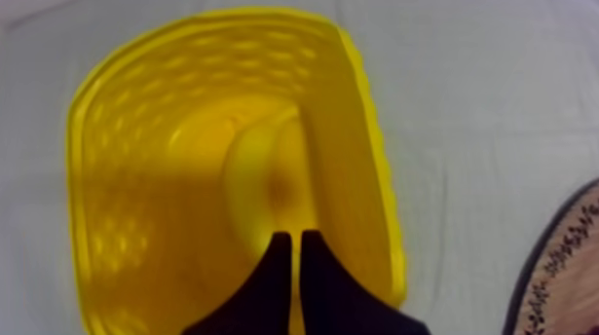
Distance of the point at (400,61) from the lens? Reply in plain English.
34 centimeters or so.
Nearer to camera: the point at (308,110), or the point at (101,156)? Reply in plain English.
The point at (101,156), I think.
If you measured straight from the point at (308,110) to the point at (467,160) with a ruler, what would you get? Reply in plain English.
Somewhere around 15 centimeters.
Distance to the point at (467,160) exceeds distance to the point at (301,52) by how much? Reply in plain English.
I'd say 7 centimeters.
Estimate the distance that separates the point at (187,258) and the point at (134,294). Reply in plain English.
That's roughly 6 centimeters.
Estimate the camera's range to the point at (134,294). Reply in plain English.
23 centimeters or so.
From the viewpoint of this shot, is the point at (187,258) under 60 centimeters away?
Yes
what's the real distance the point at (101,156) to the point at (400,61)
Reply in plain English.
Looks like 27 centimeters.
